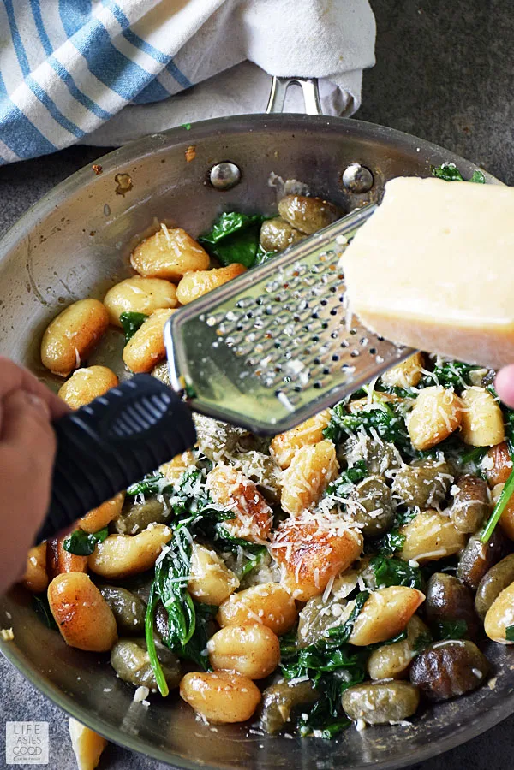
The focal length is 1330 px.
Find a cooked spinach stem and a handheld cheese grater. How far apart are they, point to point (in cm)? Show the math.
Cooked spinach stem: at (152, 643), depth ≈ 60.7 cm
Handheld cheese grater: at (226, 371), depth ≈ 50.9 cm
Difference in the image plane ≈ 12.8 cm
Depth difference = 60.7 − 50.9 = 9.8 cm
Total distance = √(difference in the image plane² + depth difference²) = √(12.8² + 9.8²) = 16.1 cm
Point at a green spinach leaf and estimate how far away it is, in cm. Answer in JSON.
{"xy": [367, 423], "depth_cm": 66.1}
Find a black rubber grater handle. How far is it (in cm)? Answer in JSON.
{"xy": [114, 447], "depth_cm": 45.8}
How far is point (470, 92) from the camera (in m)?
0.79
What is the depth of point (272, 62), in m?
0.71
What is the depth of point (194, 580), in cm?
61.5
